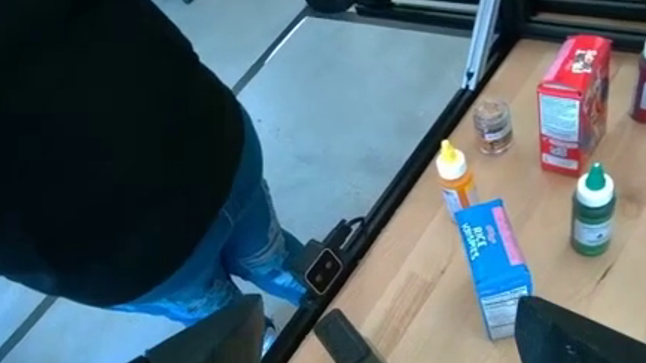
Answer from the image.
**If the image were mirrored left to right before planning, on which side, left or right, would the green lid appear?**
Left

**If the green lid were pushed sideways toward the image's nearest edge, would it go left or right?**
Right

